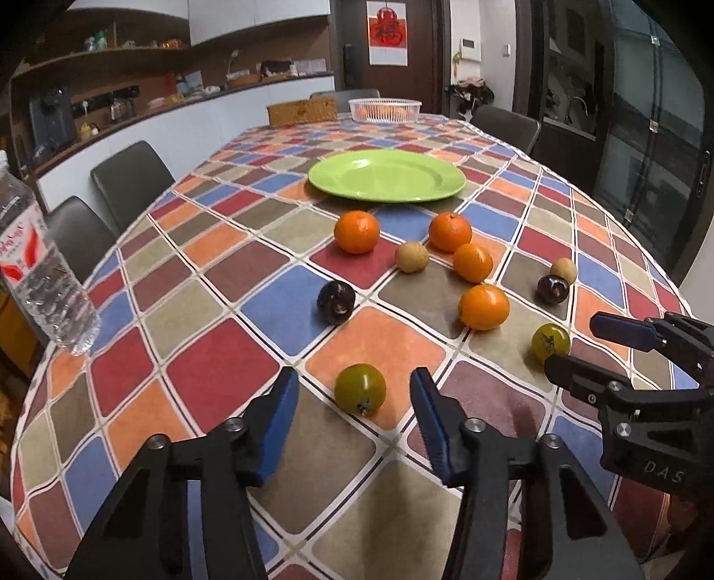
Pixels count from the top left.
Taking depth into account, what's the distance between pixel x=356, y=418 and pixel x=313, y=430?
roughly 2.4 centimetres

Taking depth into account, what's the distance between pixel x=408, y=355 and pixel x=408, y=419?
roughly 4.2 centimetres

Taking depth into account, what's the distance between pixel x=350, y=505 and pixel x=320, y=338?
roughly 10.5 centimetres

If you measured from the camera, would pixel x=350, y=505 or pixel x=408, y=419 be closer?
pixel x=350, y=505

